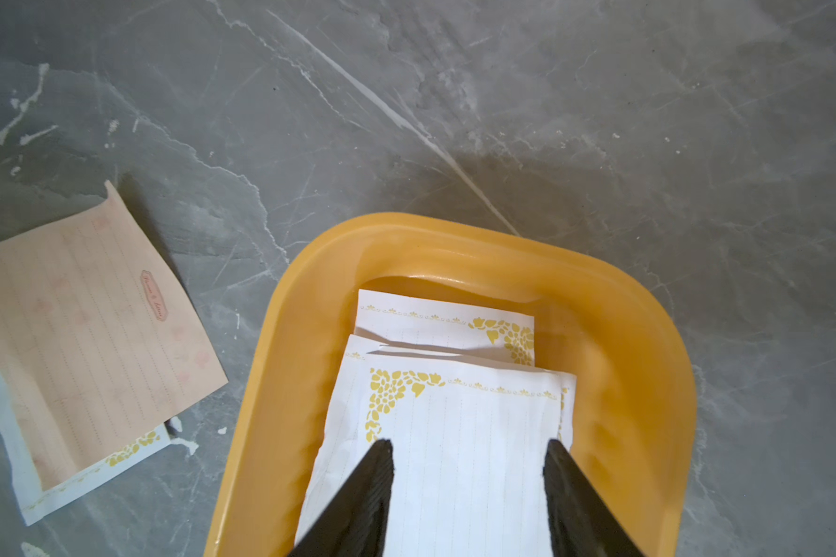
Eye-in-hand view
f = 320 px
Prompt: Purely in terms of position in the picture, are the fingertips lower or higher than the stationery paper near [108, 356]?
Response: lower

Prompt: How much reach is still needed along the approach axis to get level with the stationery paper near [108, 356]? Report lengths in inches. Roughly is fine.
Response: 4

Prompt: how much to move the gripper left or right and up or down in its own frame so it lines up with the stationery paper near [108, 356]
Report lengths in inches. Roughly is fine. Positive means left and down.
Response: (9, 2)

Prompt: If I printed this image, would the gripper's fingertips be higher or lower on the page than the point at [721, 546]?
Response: higher

